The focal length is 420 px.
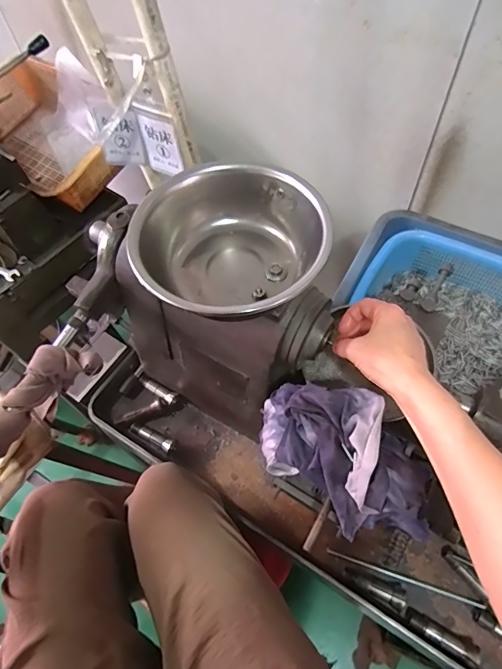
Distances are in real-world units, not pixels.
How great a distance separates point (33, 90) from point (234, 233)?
86.1cm

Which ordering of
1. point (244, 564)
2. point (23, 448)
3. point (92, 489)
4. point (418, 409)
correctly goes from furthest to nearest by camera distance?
point (23, 448), point (92, 489), point (244, 564), point (418, 409)

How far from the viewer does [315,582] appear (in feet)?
3.56

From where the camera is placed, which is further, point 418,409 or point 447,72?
point 447,72

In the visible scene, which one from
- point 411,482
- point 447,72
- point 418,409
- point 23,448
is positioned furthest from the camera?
point 23,448

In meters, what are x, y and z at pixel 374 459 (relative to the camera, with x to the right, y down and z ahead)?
(0.105, 0.106, 0.356)

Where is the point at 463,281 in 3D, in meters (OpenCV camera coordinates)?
(0.335, -0.084, 0.662)

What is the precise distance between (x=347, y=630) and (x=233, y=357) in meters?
0.95

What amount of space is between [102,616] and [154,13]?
0.61 meters

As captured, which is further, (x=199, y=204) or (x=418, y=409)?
(x=199, y=204)

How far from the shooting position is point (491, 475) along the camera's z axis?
27.0 cm

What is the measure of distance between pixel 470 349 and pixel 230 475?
395 millimetres

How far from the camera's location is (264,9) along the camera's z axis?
2.178 feet

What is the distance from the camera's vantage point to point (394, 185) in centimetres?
77.3

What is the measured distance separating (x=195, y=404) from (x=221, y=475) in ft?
0.37

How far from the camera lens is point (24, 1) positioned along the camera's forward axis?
45.63 inches

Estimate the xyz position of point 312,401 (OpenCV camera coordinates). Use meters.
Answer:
(0.056, 0.061, 0.383)

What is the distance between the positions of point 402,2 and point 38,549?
0.78m

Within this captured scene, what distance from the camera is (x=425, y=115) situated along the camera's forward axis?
0.65 meters

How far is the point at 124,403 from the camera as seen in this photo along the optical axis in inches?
26.72

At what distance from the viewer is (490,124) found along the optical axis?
1.976ft

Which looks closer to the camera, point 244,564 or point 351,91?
point 244,564

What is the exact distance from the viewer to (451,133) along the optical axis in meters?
0.64
